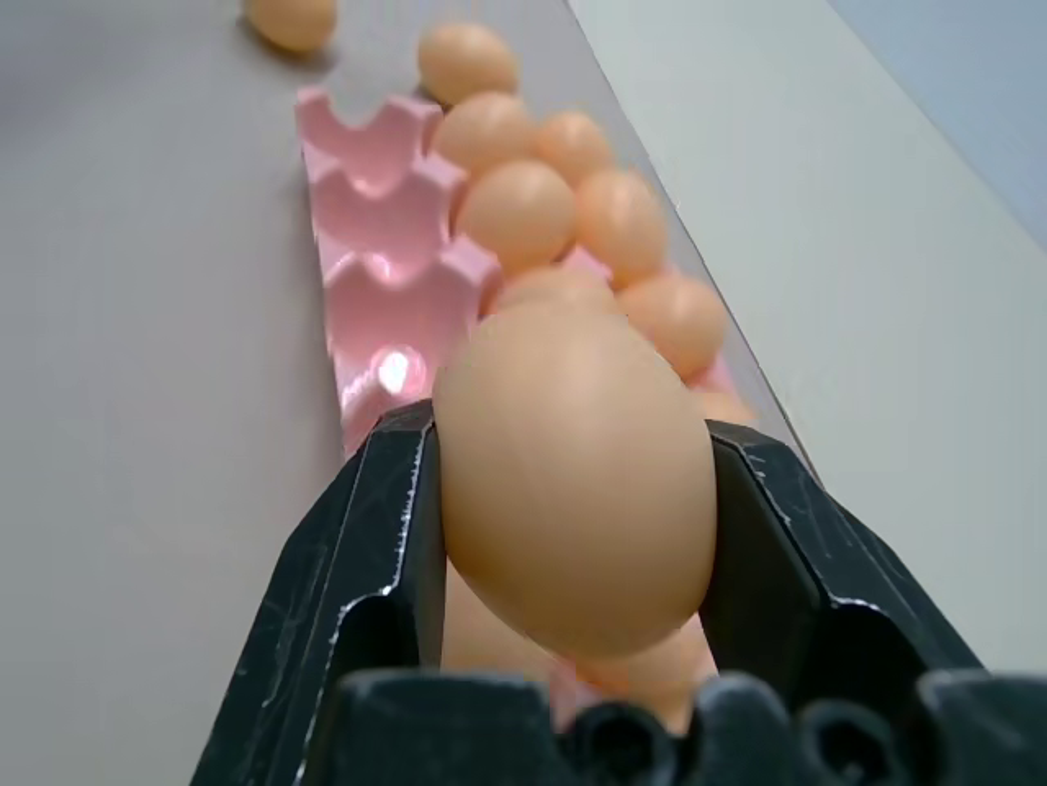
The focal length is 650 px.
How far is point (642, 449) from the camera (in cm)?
7.8
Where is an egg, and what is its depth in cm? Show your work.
Location: (463, 61)
Endpoints: (419, 71), (512, 51)
Size in the image = sqrt((512 - 419)**2 + (71 - 51)**2) = 95 px
Physical size ~ 4.5 cm
Distance = focal length * physical size / size in the image = 650 * 4.5 / 95 = 30.8 cm
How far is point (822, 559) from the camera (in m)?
0.06
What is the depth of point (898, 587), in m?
0.06
